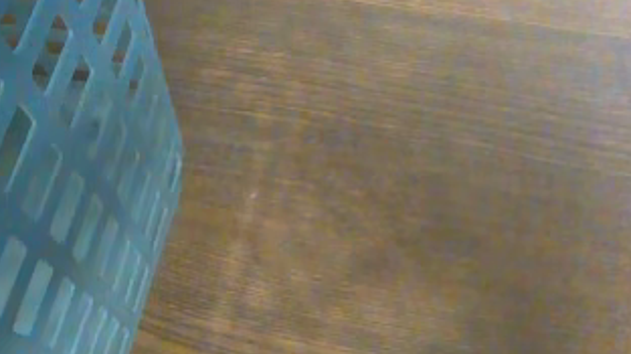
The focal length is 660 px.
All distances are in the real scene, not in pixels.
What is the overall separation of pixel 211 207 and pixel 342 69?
0.135 meters

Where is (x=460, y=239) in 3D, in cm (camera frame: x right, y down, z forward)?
(8.8, 3.9, 40.2)

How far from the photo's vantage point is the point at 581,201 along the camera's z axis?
16.00 inches

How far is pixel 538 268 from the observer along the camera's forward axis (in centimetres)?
38.9

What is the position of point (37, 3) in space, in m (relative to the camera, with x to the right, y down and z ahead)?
(-0.088, -0.055, 0.207)

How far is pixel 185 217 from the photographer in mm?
428

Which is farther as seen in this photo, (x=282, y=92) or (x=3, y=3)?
(x=282, y=92)

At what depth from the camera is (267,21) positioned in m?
0.496

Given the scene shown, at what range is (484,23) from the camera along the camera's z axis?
1.557ft

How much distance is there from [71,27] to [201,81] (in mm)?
244

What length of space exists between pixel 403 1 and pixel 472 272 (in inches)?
8.33

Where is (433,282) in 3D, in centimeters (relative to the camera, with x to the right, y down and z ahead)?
(7.0, 6.3, 39.1)

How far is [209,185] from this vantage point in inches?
17.20

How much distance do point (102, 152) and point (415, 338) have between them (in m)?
0.205

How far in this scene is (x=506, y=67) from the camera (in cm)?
45.6

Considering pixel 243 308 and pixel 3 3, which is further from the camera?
pixel 243 308

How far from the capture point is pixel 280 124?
0.454 meters

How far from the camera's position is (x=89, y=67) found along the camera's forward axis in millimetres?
256

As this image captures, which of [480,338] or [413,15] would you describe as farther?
[413,15]

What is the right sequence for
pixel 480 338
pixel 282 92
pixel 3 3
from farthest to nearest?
pixel 282 92 > pixel 480 338 > pixel 3 3

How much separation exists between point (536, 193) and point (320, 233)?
136 millimetres

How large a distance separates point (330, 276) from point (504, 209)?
0.377 ft

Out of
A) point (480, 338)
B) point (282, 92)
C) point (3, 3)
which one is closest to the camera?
point (3, 3)
